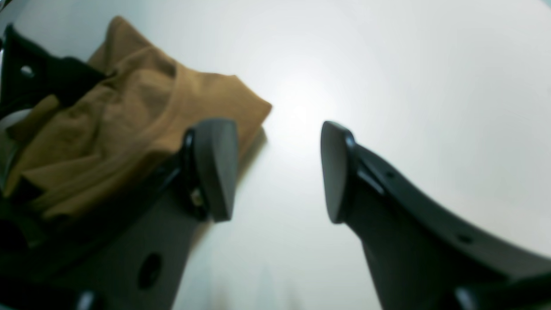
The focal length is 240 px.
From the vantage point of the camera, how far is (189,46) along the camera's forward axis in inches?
10.76

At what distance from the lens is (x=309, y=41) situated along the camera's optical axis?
0.275 m

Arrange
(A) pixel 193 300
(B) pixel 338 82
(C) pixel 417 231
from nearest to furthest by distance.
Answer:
1. (C) pixel 417 231
2. (A) pixel 193 300
3. (B) pixel 338 82

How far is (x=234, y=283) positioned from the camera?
18.7 centimetres

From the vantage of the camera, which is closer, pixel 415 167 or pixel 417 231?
pixel 417 231

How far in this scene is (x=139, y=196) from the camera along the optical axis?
70 mm

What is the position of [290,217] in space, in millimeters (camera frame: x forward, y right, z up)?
(205, 13, -53)

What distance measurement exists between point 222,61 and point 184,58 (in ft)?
0.142

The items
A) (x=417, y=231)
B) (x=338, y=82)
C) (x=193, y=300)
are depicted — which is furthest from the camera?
(x=338, y=82)

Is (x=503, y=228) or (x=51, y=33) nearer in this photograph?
(x=503, y=228)

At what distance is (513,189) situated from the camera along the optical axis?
0.693 feet

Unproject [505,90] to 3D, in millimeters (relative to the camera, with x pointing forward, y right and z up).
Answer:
(249, 240, 68)

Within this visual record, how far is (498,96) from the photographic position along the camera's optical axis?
0.807 feet

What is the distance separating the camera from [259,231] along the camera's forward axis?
201 mm

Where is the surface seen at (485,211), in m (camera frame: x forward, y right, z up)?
(0.204, 0.180, -0.049)

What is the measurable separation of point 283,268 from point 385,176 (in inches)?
5.76

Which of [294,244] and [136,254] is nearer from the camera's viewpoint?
[136,254]

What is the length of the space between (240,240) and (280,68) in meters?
0.178

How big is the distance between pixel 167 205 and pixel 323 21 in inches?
11.38

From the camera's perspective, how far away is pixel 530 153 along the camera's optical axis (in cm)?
22.3

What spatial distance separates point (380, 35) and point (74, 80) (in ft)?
1.043

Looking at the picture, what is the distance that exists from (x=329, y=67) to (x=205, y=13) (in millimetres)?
165

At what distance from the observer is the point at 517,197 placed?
0.683 ft
